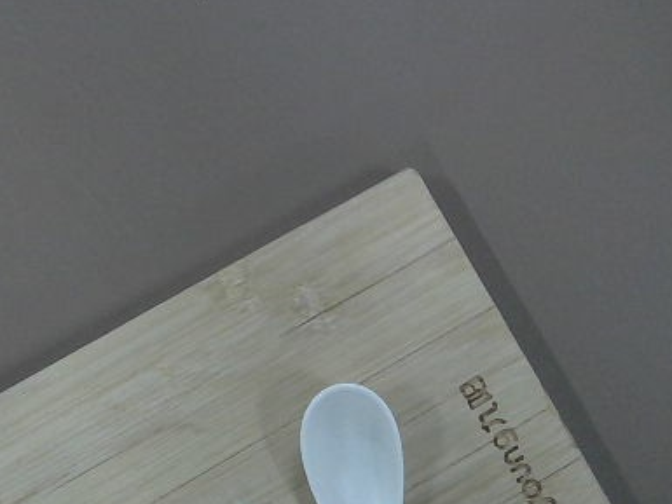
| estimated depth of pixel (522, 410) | 12.5 inches |
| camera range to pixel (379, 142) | 13.3 inches |
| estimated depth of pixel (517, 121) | 13.5 inches |
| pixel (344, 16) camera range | 13.4 inches |
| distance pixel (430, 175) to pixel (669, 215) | 4.0 inches |
